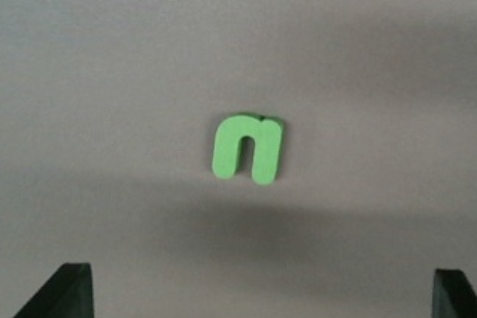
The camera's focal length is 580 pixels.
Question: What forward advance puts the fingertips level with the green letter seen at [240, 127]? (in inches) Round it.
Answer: 2 in along the approach axis.

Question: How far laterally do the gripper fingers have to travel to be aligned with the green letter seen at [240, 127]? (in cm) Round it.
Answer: 1 cm left, approximately.

